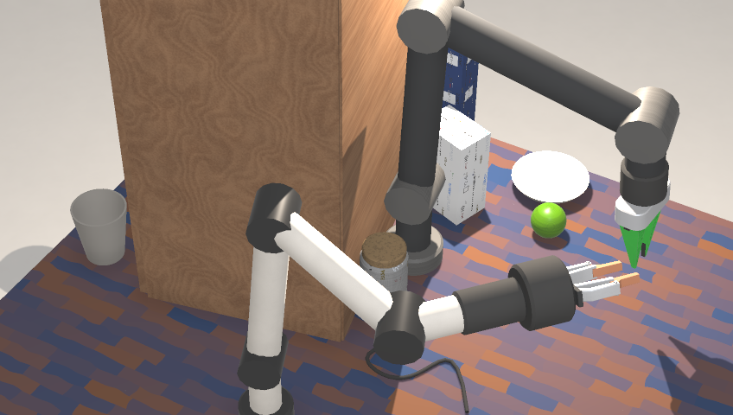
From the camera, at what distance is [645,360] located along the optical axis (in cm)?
215.7

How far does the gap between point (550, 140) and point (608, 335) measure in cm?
143.0

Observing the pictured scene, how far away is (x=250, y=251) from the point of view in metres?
2.108

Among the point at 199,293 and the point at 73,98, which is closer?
the point at 199,293

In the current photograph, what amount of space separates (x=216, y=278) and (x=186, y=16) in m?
0.467

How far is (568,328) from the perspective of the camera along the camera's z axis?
220.3 centimetres

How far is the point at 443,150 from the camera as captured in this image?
2297 mm

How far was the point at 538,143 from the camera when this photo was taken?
356.6cm

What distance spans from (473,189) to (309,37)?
60.6cm

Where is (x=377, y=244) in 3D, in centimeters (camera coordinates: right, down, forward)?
(1.6, 5.3, 214.1)

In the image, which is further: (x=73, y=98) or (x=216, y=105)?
(x=73, y=98)

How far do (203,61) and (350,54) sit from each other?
7.56 inches

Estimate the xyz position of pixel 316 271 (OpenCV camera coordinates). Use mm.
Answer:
(-59, 77, 1758)

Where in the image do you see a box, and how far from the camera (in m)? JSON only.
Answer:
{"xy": [462, 165], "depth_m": 2.283}

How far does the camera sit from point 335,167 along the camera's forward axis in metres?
1.950

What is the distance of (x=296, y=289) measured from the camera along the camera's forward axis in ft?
6.993

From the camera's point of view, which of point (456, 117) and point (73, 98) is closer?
point (456, 117)

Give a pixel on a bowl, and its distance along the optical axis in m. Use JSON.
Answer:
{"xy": [550, 176], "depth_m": 2.450}

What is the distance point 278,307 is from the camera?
189.3 cm
